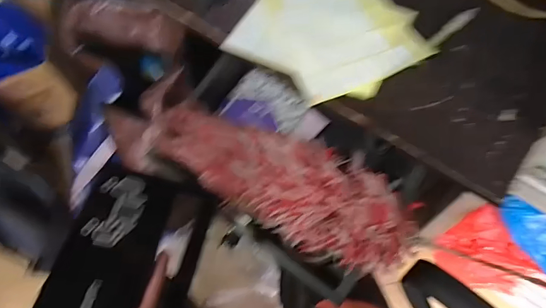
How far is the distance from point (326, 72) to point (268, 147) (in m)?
0.120

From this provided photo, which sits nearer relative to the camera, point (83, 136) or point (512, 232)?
point (512, 232)

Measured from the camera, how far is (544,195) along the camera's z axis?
615 millimetres

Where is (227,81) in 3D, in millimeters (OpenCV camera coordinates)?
(-71, -113, 584)

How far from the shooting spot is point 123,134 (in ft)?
3.025

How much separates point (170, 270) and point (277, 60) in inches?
11.81

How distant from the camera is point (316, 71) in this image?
1.566 feet

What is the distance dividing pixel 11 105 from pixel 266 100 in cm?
86.4

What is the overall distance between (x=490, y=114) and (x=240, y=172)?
1.000 ft

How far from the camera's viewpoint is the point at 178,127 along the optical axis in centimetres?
50.2

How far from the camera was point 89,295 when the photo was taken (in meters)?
0.340

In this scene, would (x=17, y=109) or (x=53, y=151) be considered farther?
(x=53, y=151)

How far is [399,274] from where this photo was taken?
21.89 inches

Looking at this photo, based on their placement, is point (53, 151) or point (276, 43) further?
point (53, 151)

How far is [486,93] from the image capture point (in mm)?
453

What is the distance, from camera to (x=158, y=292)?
35.3 cm

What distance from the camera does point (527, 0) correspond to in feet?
1.688

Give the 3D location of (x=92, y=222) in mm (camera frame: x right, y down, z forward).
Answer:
(-178, 68, 366)

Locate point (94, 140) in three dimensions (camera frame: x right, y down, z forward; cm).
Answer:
(-49.8, -3.8, 103.3)

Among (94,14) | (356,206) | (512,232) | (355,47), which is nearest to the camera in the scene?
(356,206)

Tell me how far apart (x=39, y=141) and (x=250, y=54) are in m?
0.969

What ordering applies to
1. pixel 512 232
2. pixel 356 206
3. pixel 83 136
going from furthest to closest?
pixel 83 136, pixel 512 232, pixel 356 206

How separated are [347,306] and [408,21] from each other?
405mm
